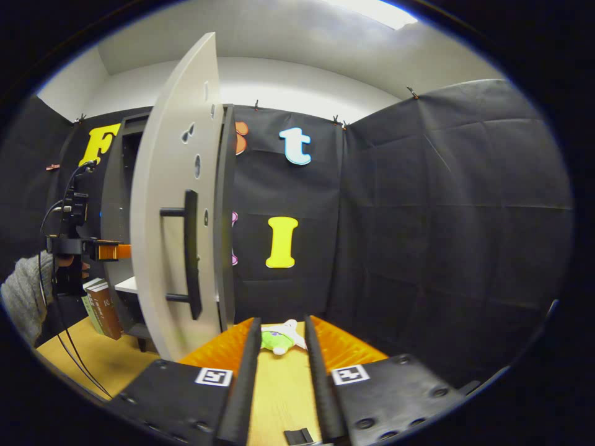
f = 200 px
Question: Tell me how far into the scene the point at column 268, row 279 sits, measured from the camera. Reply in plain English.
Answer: The depth is 0.984 m.

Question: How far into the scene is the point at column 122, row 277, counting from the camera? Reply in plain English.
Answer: Somewhere near 0.429 m.

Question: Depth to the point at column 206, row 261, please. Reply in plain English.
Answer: Roughly 0.365 m.

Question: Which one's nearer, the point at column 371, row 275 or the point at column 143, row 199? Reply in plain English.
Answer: The point at column 143, row 199 sits closer.

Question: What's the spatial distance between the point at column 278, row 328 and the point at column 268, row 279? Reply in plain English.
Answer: Roughly 0.346 m.

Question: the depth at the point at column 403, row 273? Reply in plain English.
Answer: 0.748 m or so.

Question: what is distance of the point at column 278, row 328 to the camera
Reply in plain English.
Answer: About 0.676 m from the camera.

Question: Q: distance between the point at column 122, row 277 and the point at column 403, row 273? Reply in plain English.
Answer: approx 1.066 m

